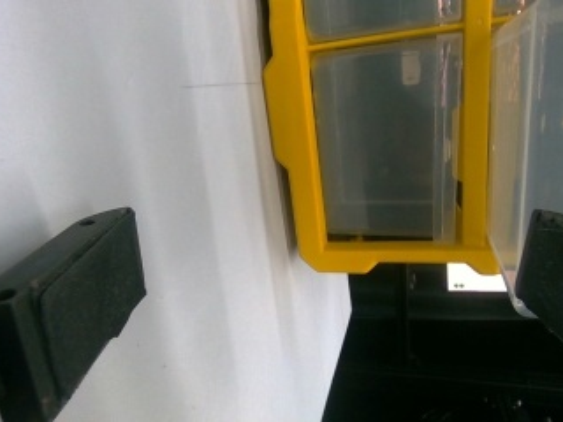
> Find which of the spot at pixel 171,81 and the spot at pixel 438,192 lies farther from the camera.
the spot at pixel 438,192
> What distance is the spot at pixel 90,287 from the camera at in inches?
3 inches
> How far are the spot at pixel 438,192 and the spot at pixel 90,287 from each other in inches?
8 inches
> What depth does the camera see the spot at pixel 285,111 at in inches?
9 inches
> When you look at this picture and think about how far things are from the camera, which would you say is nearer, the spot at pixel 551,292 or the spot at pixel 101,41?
the spot at pixel 551,292
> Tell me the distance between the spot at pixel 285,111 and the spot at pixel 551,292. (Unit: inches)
7 inches
